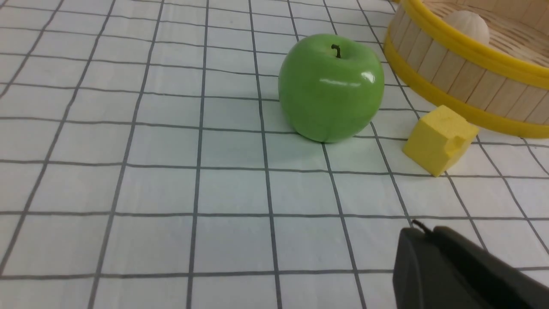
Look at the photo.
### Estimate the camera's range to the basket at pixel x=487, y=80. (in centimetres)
33.0 centimetres

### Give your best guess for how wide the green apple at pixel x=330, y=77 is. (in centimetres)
7.6 centimetres

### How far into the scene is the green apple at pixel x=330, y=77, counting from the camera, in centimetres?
26.0 centimetres

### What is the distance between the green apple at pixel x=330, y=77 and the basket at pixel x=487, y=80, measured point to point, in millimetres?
159 millimetres

